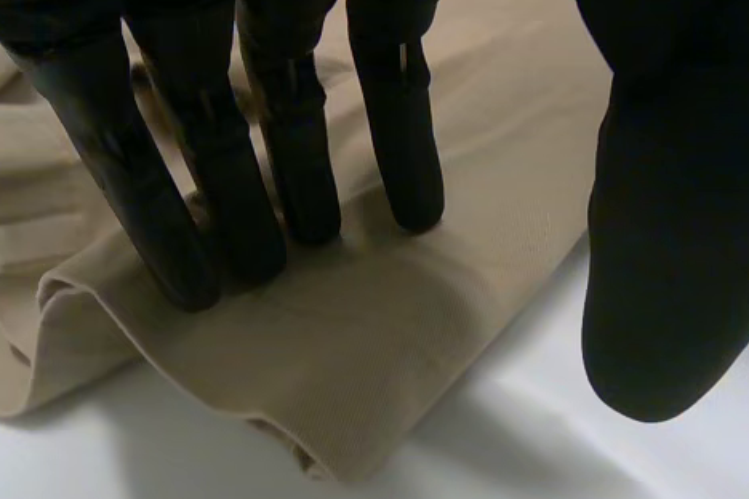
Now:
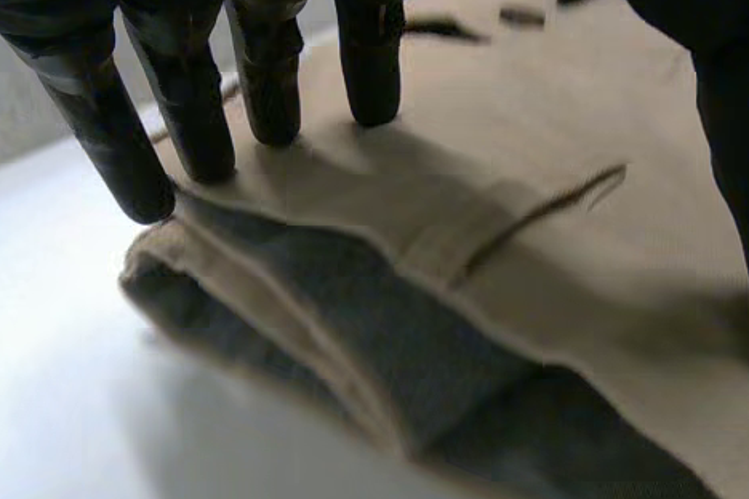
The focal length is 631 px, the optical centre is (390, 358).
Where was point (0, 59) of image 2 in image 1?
out of view
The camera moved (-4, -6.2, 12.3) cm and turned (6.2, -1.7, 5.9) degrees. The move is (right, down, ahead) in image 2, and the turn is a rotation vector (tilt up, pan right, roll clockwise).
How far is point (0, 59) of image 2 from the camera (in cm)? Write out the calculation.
Same point in image 1: out of view, so can't triangulate
Depth by eye ≈ 55.3 cm
